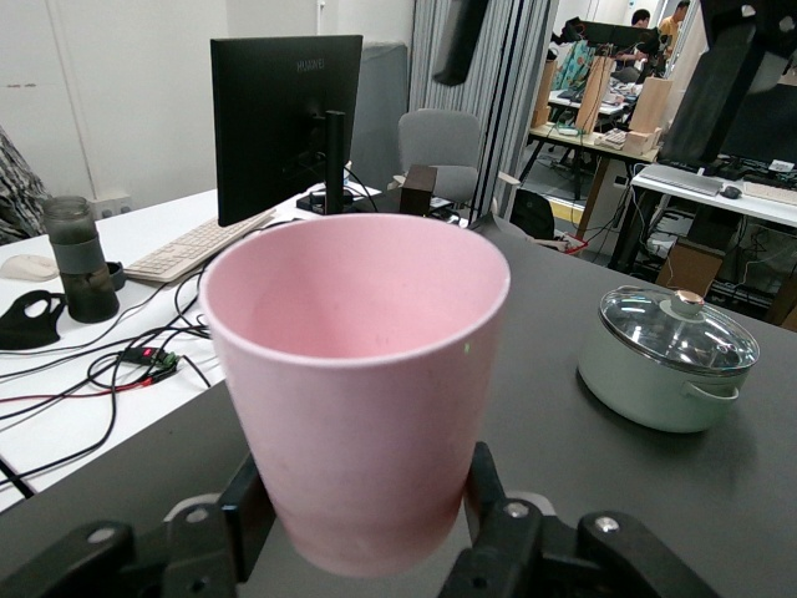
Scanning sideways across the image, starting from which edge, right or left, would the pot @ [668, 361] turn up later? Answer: Left.
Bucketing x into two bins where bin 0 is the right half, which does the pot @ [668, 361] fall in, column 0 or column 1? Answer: Column 0.
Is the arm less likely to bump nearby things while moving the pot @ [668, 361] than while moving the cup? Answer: No.
